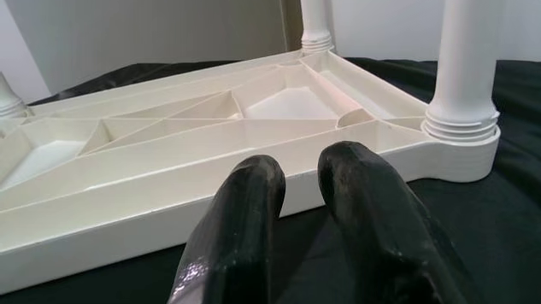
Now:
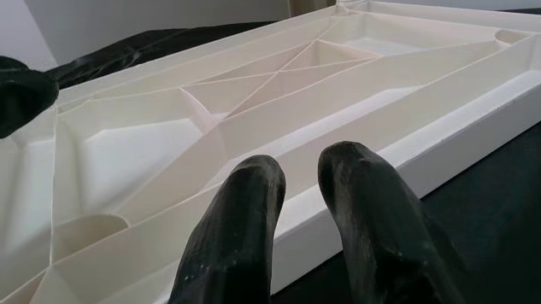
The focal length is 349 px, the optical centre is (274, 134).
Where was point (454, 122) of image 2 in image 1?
hidden
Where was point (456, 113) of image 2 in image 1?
hidden
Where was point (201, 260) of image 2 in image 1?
on the gripper
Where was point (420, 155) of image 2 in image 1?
hidden
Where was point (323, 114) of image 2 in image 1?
hidden
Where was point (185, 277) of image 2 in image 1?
on the gripper
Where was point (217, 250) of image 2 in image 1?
on the gripper
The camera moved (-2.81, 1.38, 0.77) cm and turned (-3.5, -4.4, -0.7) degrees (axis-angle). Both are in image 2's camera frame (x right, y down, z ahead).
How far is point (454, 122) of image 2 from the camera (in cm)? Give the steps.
In image 1: hidden, so can't triangulate
Depth ≈ 18.7 cm
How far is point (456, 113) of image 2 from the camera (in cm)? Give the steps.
In image 1: hidden, so can't triangulate
Depth ≈ 19.8 cm
